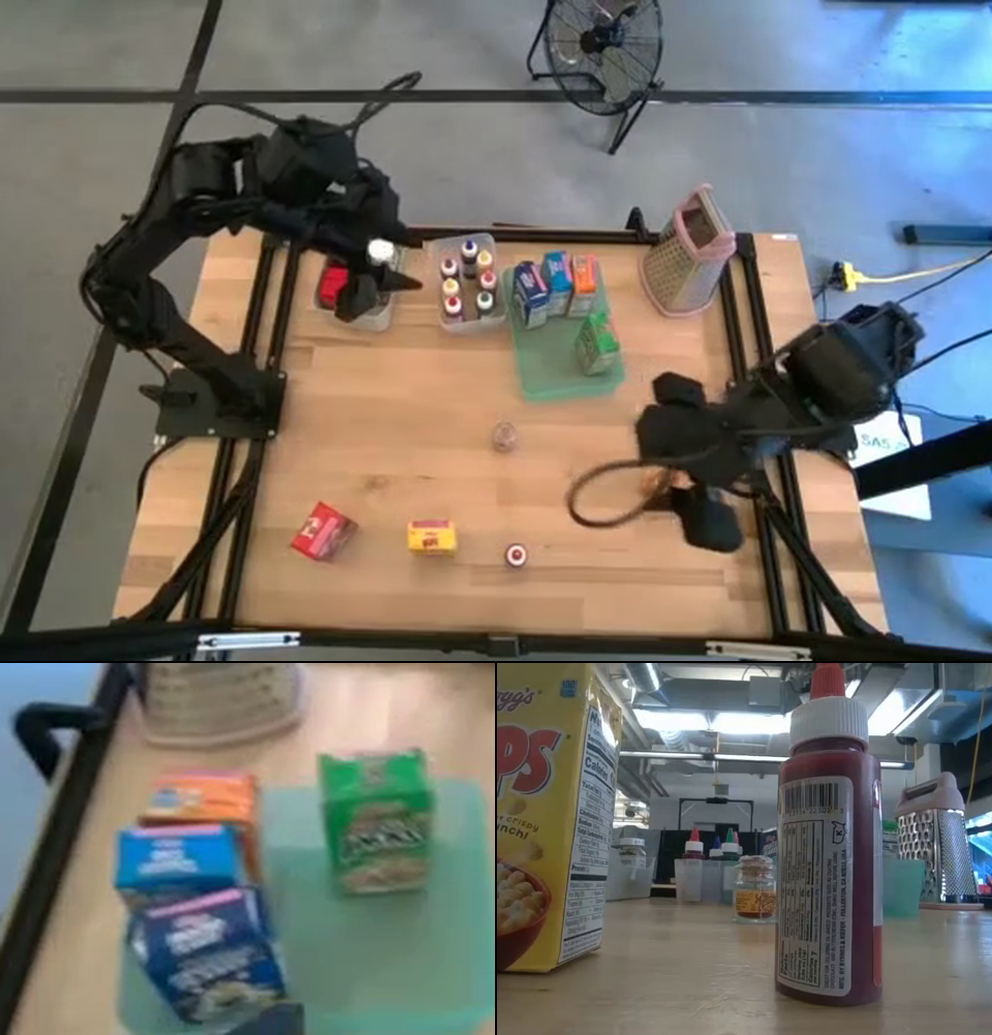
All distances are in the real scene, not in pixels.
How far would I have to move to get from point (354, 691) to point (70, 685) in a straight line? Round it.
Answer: 137 cm.
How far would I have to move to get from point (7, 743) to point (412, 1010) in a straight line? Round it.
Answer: 153 cm.
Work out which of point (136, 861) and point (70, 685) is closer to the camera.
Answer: Point (136, 861).
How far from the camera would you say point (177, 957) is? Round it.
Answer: 45 cm.
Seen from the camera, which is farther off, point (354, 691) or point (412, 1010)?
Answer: Point (354, 691).
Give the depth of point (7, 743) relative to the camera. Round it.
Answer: 188 cm.
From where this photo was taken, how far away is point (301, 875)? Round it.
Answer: 61 cm.
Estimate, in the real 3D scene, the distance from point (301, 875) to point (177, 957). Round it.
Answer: 18 cm.
